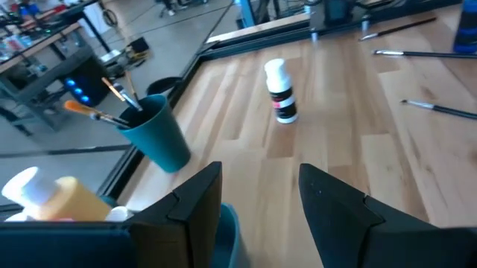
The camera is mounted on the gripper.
quick check: the teal cup near column 154, row 133 left or right of the tool tip
Answer: Left
The black-and-white small bottle near column 279, row 79 on the left side of the tool?
Answer: No
Compute the distance along the gripper's forward axis from the finger tips to the black-and-white small bottle near column 279, row 79. (Unit: millimetres) No need to be exact.
Answer: 245 millimetres
What forward advance puts the fingertips level with the teal cup near column 154, row 133, in millimetres? No need to be exact.
Answer: 213 millimetres
